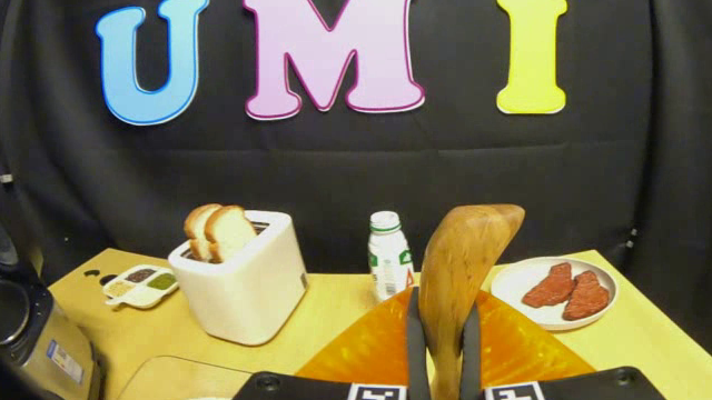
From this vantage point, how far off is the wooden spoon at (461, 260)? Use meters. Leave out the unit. 0.118
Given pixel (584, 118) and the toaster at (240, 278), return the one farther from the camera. pixel (584, 118)
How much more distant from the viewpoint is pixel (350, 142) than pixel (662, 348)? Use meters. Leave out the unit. 0.404
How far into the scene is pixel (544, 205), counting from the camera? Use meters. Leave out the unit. 0.742
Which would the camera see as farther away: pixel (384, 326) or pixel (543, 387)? pixel (384, 326)
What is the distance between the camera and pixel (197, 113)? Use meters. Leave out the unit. 0.707
